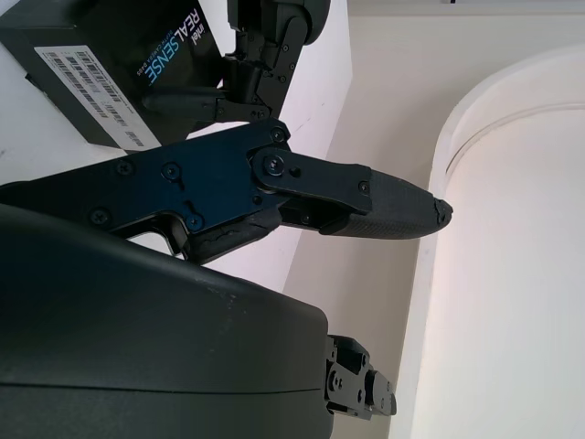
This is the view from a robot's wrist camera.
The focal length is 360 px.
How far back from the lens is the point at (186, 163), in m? 0.078 meters
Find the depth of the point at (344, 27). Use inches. 29.1 inches
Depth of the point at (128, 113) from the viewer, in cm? 21.2 centimeters
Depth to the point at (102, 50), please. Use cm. 18.0 centimeters
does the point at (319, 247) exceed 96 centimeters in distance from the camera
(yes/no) no
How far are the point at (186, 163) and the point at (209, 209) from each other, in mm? 11 millimeters
